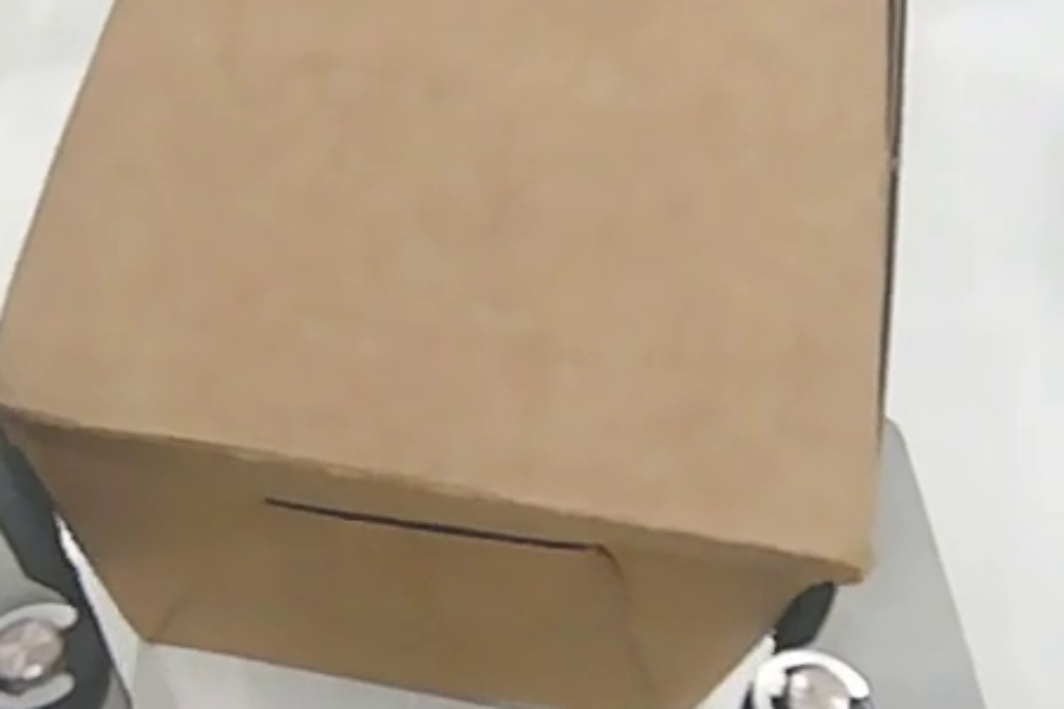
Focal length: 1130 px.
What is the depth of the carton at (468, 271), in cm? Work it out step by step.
Actual size ≈ 7.8 cm
Endpoints: (36, 213), (887, 329)
Size in the image = √((887 - 36)² + (329 - 213)²) = 859 px
Distance = focal length · actual size / size in the image = 1130 · 7.8 / 859 = 10.3 cm
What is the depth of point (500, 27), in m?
0.112
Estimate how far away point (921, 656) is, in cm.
9.4
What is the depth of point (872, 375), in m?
0.098
